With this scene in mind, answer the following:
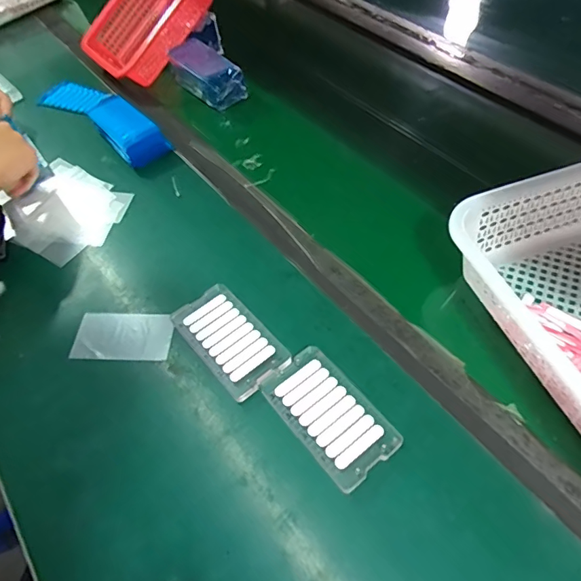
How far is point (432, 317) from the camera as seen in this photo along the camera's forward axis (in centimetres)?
56.8

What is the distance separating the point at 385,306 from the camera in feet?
1.629

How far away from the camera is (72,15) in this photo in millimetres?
1102

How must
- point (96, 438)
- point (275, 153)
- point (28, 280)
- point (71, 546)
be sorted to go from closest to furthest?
point (71, 546) → point (96, 438) → point (28, 280) → point (275, 153)

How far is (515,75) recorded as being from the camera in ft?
2.426

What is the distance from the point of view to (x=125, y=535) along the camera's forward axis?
38.0 cm

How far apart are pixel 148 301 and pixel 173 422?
15.0 centimetres

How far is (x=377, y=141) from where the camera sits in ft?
2.234

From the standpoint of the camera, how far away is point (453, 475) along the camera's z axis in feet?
1.271

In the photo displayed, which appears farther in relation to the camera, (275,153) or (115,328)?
(275,153)

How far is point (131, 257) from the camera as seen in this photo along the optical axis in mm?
557

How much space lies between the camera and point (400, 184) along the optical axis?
0.644 metres

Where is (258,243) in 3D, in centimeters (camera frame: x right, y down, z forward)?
(-3.7, -5.5, 54.8)

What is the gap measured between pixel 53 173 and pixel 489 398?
62.1 centimetres

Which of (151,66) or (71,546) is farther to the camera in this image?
(151,66)

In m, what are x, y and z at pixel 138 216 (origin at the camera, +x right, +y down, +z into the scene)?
(-0.195, -0.095, 0.599)

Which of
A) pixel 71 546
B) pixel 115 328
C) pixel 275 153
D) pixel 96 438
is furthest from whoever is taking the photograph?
pixel 275 153

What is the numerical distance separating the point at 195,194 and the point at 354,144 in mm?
242

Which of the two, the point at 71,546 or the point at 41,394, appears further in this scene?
the point at 41,394

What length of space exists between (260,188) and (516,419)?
39.8cm

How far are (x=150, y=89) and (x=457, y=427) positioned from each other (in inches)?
27.65

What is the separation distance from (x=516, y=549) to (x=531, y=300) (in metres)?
0.248

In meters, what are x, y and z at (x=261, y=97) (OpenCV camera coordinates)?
(-0.046, -0.307, 0.742)
